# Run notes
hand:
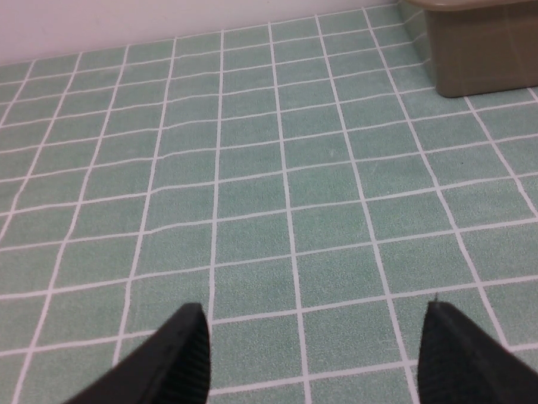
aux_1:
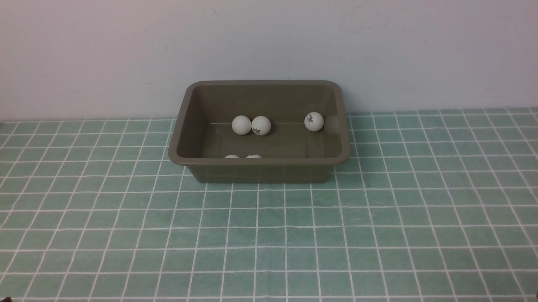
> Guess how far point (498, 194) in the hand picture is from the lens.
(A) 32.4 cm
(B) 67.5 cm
A
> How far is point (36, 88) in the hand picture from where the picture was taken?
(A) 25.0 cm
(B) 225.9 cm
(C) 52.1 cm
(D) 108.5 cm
C
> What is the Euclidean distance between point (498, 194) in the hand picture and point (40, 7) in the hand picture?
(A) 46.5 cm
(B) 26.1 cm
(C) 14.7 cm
A
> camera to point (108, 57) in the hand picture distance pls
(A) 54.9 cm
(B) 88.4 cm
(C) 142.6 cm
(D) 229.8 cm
A
